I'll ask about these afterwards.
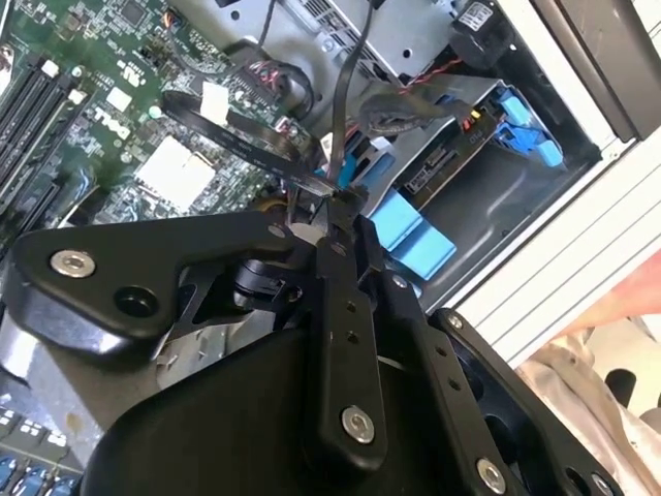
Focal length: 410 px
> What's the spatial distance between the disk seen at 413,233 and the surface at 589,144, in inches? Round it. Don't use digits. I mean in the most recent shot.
Four inches.
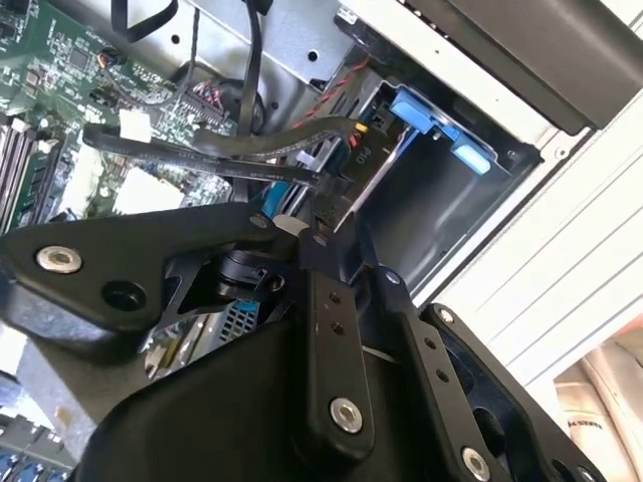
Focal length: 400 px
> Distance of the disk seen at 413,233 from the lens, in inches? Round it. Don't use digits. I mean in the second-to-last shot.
Nine inches.
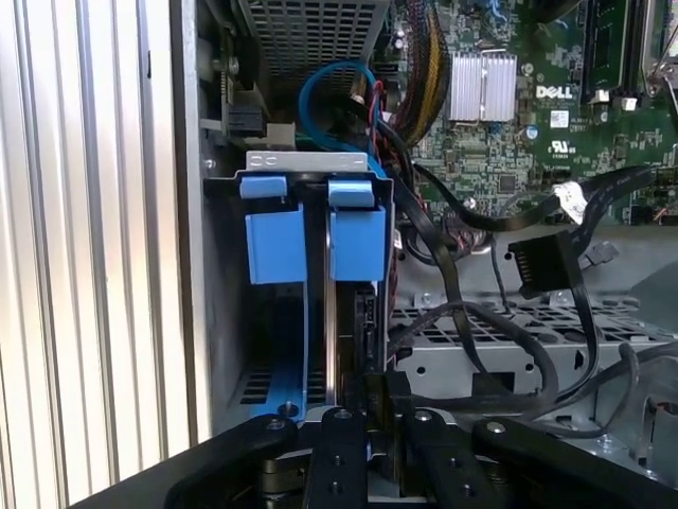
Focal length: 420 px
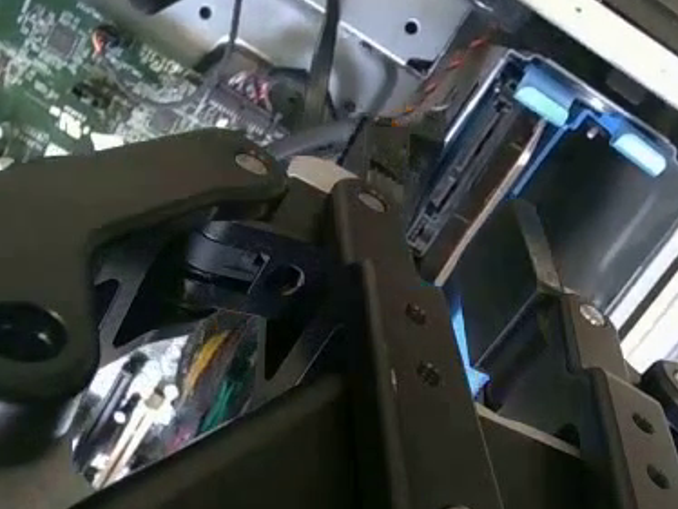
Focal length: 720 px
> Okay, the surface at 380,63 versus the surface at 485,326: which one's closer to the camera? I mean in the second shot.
The surface at 380,63.
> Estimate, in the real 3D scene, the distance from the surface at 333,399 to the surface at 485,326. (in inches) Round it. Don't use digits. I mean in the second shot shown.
Fifteen inches.
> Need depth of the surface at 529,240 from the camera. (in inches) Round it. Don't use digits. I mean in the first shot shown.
Nine inches.
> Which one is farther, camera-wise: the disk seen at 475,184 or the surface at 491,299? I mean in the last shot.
The disk seen at 475,184.
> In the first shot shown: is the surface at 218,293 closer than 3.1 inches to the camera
No.
